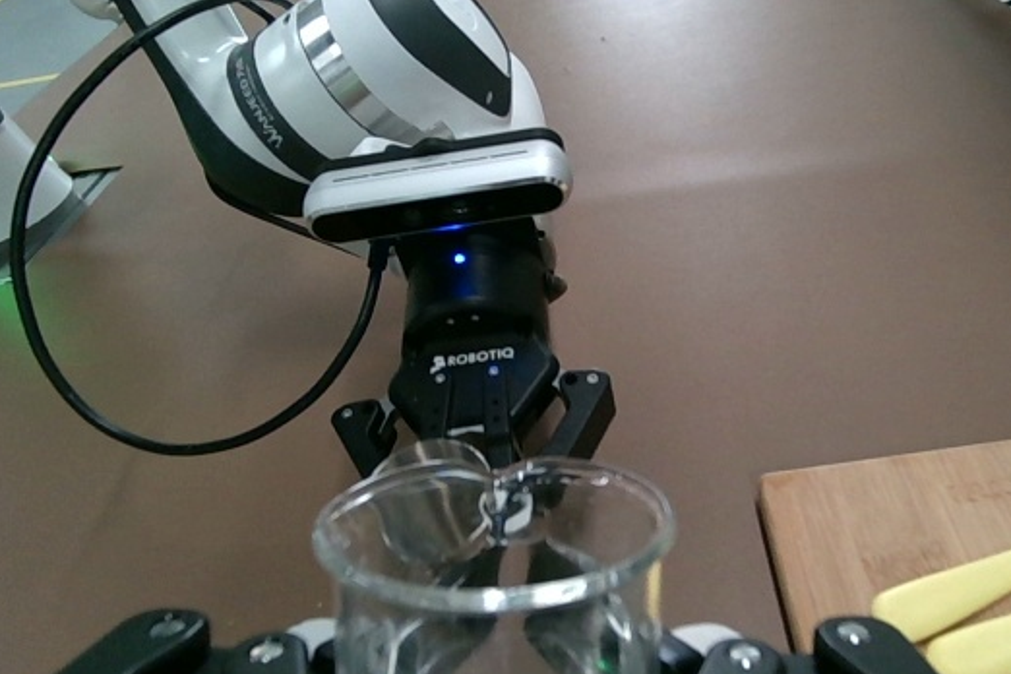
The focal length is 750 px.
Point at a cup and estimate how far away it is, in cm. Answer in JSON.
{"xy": [494, 645], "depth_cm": 10.8}
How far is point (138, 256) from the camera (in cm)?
66.0
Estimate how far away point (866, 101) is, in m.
0.649
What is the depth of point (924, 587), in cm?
30.8
